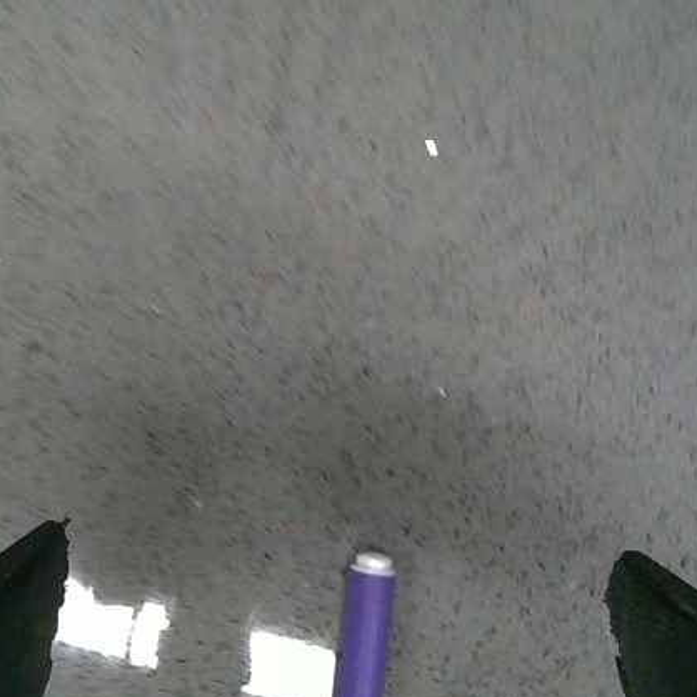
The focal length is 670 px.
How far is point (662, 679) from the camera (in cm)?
8.7
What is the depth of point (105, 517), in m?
0.215
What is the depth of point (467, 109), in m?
0.255
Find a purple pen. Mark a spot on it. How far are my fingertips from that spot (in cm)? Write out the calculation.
Where the fingertips would meet: at (336, 550), depth ≈ 10.2 cm
Purple pen: at (372, 579), depth ≈ 21.1 cm
Forward = object depth - fingertip depth = 21.1 - 10.2 = 10.9 cm
Right of the fingertips ≈ 2.1 cm
Down from the fingertips ≈ 3.2 cm
Straight-line distance = √(forward² + right² + down²) = √(10.9² + 2.1² + 3.2²) = 11.6 cm
